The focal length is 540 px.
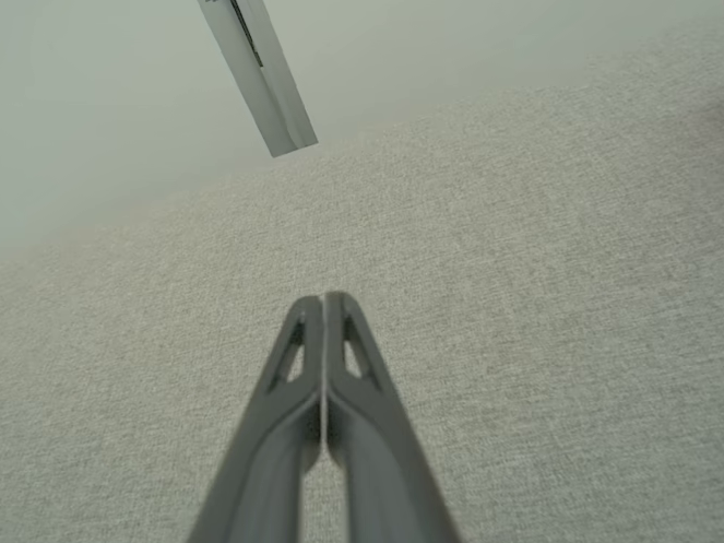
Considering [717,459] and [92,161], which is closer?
[717,459]

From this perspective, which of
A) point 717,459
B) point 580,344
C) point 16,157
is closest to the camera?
point 717,459

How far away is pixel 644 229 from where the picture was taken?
9.62 inches

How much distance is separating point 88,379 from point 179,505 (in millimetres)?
112

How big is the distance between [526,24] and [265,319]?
593 mm

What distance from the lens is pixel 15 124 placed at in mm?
751

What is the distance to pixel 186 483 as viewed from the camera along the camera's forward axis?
21.4 cm

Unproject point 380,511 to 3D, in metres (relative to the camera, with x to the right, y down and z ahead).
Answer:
(0.002, 0.029, 0.065)

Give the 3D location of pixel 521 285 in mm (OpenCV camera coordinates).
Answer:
(68, 6, 240)

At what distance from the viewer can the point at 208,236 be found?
1.204 feet

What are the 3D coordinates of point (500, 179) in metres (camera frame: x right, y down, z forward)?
(0.076, -0.051, 0.306)

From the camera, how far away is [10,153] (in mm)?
778

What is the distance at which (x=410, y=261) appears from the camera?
27.4 centimetres

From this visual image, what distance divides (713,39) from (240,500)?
1.435ft

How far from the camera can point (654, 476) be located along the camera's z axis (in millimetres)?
170

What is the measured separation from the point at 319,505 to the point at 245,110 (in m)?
0.66

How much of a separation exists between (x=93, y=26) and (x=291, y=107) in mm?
284

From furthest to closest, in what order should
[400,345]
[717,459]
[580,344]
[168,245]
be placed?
[168,245] > [400,345] > [580,344] > [717,459]

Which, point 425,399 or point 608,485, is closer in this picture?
point 608,485

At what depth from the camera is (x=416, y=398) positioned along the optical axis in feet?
0.70

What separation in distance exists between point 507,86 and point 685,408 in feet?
0.99

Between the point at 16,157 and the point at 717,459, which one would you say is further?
the point at 16,157

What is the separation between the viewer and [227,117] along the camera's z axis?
761mm
